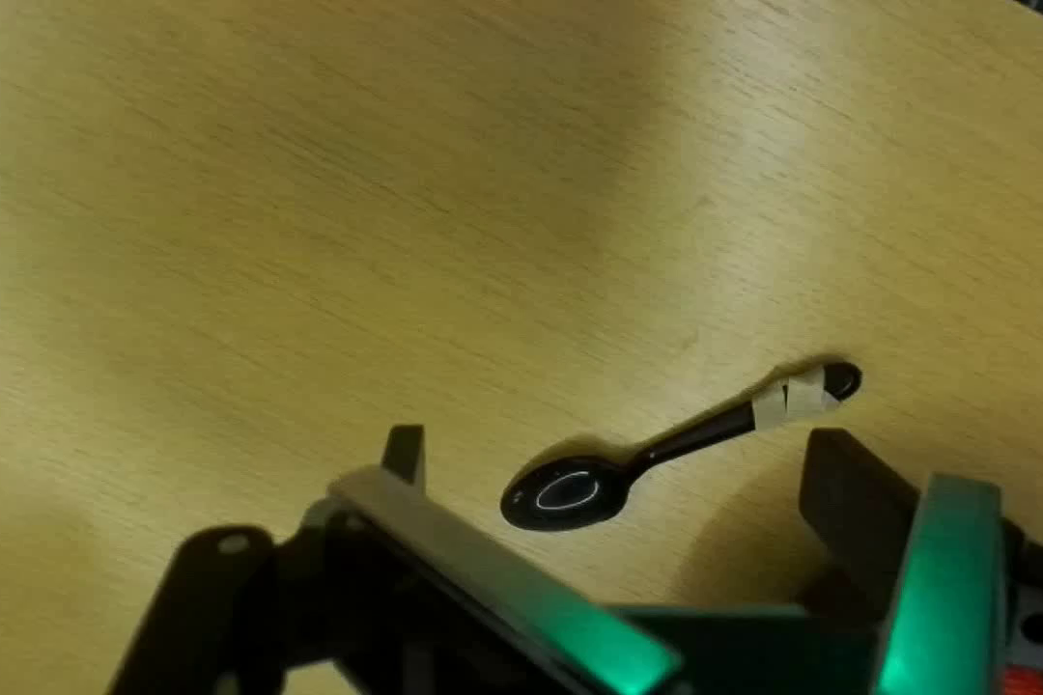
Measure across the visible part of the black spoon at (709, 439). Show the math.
True span ≈ 15.2 cm
Edges: (504, 518), (862, 381)
Span in pixels = √((862 − 504)² + (518 − 381)²) = 383 px
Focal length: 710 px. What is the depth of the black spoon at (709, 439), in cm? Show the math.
Depth = focal length × true span ÷ span in pixels = 710 × 15.2 ÷ 383 = 28.2 cm
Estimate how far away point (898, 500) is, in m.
0.129
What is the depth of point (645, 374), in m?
0.284
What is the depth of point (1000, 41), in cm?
24.0
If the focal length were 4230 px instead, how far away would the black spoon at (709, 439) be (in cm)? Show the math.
Depth = focal length × true span ÷ span in pixels = 4230 × 15.2 ÷ 383 = 167.9 cm
